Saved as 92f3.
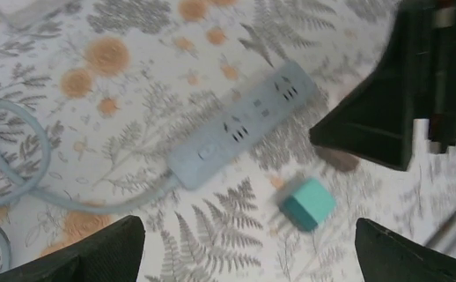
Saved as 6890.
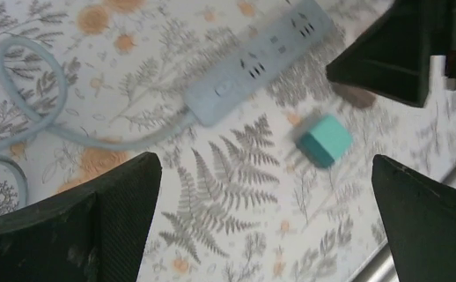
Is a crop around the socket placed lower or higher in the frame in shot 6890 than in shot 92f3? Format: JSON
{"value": "higher"}
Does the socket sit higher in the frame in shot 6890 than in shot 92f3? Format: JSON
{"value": "yes"}
